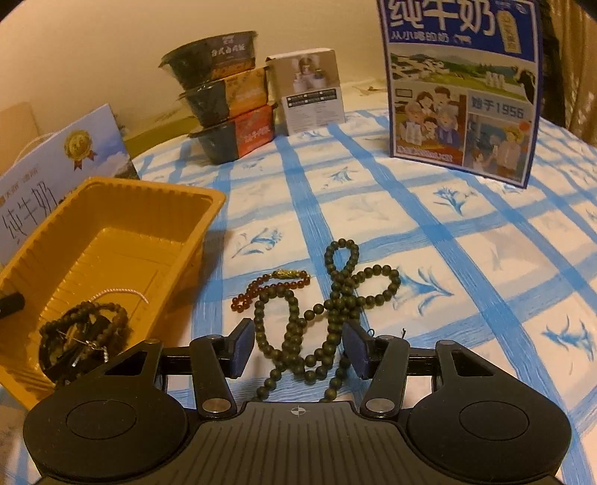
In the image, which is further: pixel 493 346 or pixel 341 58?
pixel 341 58

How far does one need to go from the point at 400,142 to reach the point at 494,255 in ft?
0.798

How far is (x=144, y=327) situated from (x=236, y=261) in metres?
0.129

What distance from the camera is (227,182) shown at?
43.1cm

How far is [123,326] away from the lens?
21.9 cm

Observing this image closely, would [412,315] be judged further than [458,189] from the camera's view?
No

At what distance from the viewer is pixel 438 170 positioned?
0.357 metres

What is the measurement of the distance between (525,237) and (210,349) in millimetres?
313

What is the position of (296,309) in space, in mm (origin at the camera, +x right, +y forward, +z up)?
(-1, 219, -40)

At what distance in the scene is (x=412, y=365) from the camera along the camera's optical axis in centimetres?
8.4

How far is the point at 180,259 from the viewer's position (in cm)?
21.6

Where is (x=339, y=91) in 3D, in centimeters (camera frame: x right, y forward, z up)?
(9.0, 52.4, 36.2)

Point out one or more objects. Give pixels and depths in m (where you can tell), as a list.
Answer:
- thin pearl chain [120,291]
- blue milk box [459,85]: 0.272 m
- small white box [313,89]: 0.511 m
- tray [112,194]: 0.291 m
- small red bead bracelet [261,287]
- long dark green bead necklace [336,295]

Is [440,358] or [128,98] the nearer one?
[440,358]

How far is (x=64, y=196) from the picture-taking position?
294 millimetres

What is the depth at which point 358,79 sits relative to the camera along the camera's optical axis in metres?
1.012

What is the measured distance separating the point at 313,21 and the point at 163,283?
1.178 m

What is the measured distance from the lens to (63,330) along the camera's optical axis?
7.39 inches
